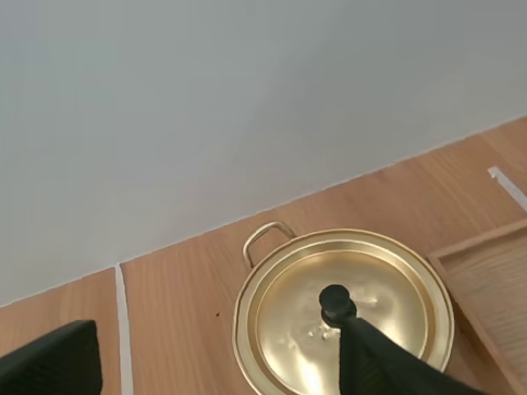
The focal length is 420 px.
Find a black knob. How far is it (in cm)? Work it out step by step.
Pixel: (336, 298)
Edge pixels: (321, 313), (351, 298)
Size in the image = sqrt((351 - 321)**2 + (313 - 298)**2) = 34 px
Actual size ~ 2.5 cm
Distance from the camera = focal length * actual size / size in the image = 420 * 2.5 / 34 = 30.9 cm
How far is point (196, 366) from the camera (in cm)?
41.6
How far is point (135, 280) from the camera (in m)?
0.502
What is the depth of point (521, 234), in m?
0.402
